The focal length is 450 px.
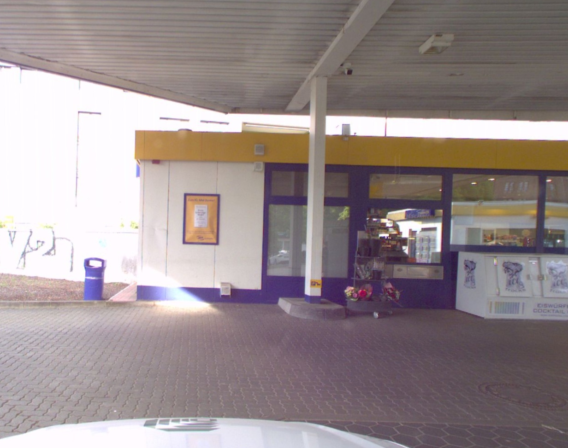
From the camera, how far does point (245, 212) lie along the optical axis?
9.44 metres

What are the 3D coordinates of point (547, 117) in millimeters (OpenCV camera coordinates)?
(5952, -2439, 12595)

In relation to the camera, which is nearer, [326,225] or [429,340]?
[429,340]

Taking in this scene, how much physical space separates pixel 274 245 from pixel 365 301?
2130 millimetres

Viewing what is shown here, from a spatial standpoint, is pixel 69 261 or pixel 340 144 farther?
pixel 69 261

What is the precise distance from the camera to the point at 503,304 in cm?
941

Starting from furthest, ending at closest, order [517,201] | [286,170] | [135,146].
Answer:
[517,201]
[286,170]
[135,146]

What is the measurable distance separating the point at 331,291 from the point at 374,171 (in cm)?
261

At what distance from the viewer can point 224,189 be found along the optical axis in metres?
9.37

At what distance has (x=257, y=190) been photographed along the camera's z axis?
9.51 meters

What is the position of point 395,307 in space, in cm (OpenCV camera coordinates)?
(213, 170, 989)

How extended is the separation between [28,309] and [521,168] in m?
10.4

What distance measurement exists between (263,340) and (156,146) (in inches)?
186

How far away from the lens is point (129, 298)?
902 cm

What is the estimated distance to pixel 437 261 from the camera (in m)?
10.3

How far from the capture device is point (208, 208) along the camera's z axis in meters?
9.25

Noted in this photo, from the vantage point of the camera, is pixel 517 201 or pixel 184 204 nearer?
pixel 184 204

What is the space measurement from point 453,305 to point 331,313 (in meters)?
3.28

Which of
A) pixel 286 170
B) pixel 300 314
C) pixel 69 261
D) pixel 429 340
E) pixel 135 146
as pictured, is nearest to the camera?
pixel 429 340

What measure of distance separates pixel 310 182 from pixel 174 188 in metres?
2.71

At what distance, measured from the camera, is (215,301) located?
9.19 meters

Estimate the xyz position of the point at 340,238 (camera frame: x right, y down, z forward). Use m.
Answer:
(1.06, 0.30, 9.91)

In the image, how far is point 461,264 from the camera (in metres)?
10.2
